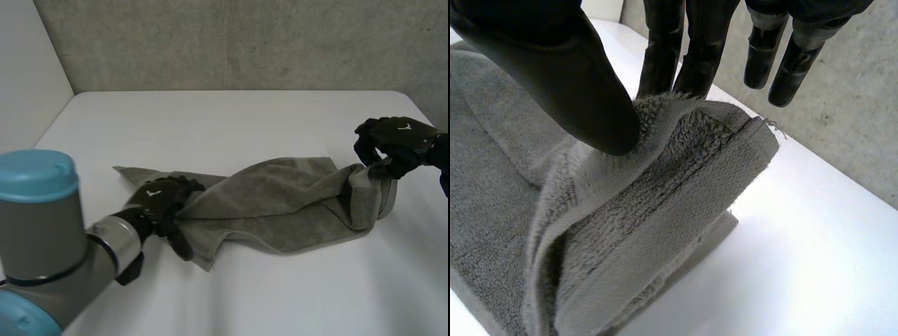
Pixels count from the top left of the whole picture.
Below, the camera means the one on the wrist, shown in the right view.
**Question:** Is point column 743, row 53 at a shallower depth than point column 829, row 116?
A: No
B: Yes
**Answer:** A: No

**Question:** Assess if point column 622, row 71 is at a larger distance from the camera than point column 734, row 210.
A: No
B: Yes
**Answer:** B: Yes

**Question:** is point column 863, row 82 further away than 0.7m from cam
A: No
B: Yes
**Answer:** A: No

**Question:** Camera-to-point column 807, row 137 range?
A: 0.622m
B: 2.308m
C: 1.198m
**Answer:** A: 0.622m

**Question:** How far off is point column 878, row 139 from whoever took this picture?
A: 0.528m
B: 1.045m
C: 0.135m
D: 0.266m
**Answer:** A: 0.528m

